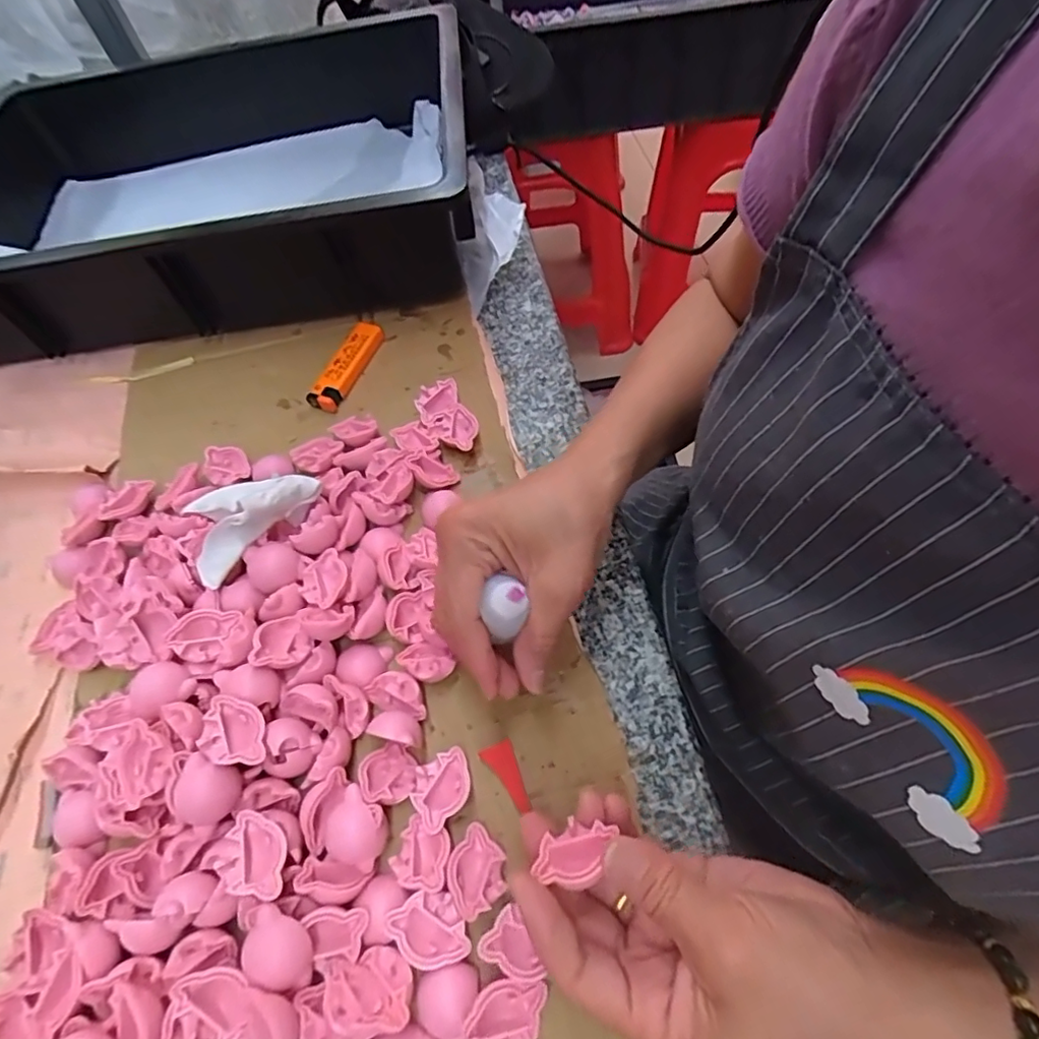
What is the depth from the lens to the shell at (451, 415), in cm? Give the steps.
Edges: (429, 386), (467, 452)
Physical size across the line of sight ≈ 5.3 cm
Size in the image = √((467 - 429)² + (452 - 386)²) = 76 px
Focal length ≈ 590 px
Distance from the camera = focal length × physical size / size in the image = 590 × 5.3 / 76 = 41.1 cm
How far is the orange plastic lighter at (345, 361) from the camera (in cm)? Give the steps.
Edges: (375, 322), (317, 408)
Physical size across the line of sight ≈ 7.8 cm
Size in the image = √((375 - 317)² + (408 - 322)²) = 104 px
Distance from the camera = focal length × physical size / size in the image = 590 × 7.8 / 104 = 44.2 cm
